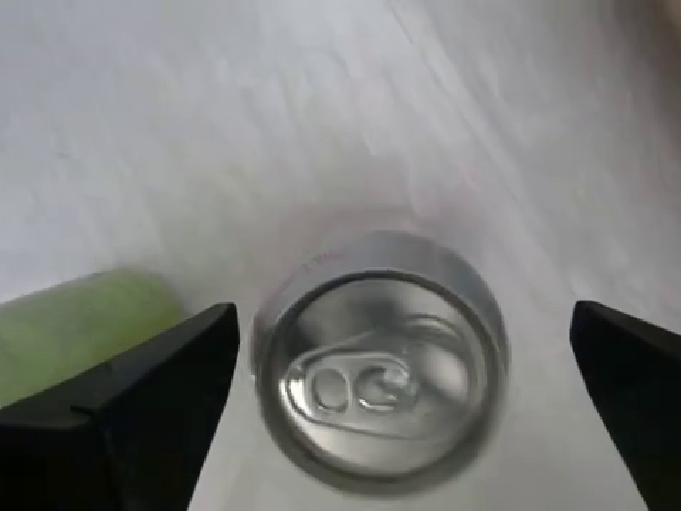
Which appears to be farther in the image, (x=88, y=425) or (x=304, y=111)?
(x=304, y=111)

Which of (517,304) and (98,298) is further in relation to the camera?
(517,304)

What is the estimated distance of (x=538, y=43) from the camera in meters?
0.20

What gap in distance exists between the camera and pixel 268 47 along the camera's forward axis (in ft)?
0.69

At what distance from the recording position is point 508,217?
8.36 inches

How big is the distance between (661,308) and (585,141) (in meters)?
0.09

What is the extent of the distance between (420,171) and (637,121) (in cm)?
10.2

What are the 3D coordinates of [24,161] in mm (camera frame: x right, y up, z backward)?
(-149, 45, -224)

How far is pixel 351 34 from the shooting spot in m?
0.21

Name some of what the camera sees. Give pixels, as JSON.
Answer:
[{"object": "silver lid", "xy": [379, 361]}]

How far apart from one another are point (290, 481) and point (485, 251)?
153 mm

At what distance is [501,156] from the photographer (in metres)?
0.21

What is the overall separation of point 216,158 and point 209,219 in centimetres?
2.9

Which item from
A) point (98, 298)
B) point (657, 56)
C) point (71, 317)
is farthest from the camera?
point (657, 56)

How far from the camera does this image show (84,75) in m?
0.22

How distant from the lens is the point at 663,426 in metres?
0.08

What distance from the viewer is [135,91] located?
21.6 centimetres

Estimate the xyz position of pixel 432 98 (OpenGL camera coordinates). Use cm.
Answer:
(4.2, 7.1, -20.7)
